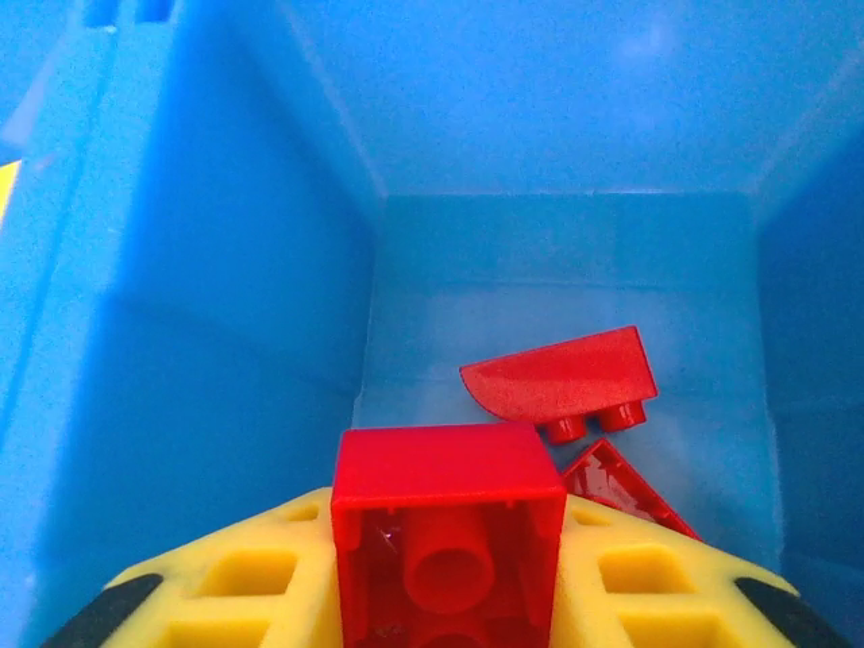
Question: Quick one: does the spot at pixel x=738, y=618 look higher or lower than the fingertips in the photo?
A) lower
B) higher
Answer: A)

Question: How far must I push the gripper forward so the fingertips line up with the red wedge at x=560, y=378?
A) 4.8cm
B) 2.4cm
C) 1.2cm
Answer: A)

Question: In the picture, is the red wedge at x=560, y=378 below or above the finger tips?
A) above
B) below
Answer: A)

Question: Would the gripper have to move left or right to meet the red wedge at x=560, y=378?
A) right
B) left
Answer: A)

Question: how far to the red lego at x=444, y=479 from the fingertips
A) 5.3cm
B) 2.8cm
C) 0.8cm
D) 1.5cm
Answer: B)

